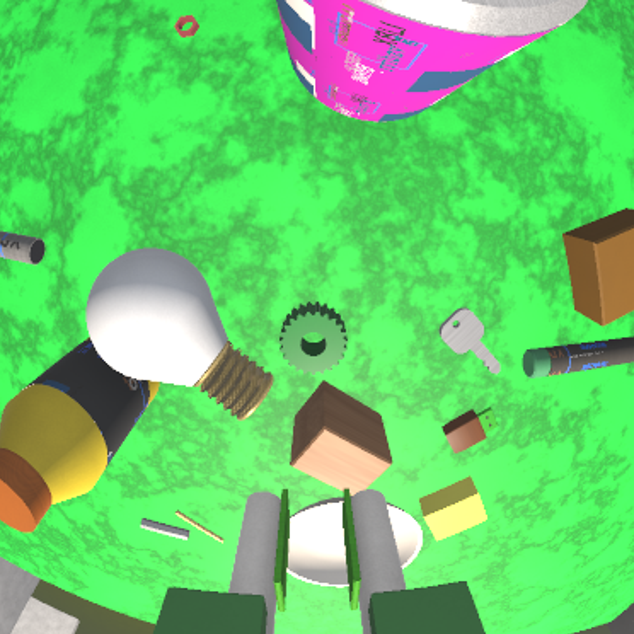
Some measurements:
Operator: Is the gripper's aim off the bowl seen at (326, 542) by no more than 5cm?
Robot: no
Operator: How much left-right adjustment before the fingers are lined up with the block seen at (340, 440) in centimetres?
Robot: right by 1.1cm
Operator: Work out how far left or right the plug is from the claw. Give it in centimetres.
Robot: right by 8.5cm
Operator: Are the gripper fingertips closer than 10cm to the bulb?
Robot: yes
Operator: Give the horizontal offset in the image from the fingertips to the block seen at (452, 508). Give it in centimetres.
Robot: right by 8.5cm
Operator: Operator question: how far should I jog the arm left/right and up/down to center on the key in centimetres?
Robot: right by 7.6cm; up by 2.9cm
Operator: Please find the distance between the bottle and the gripper's fingertips. Give it in centimetres.
Robot: 9.3cm
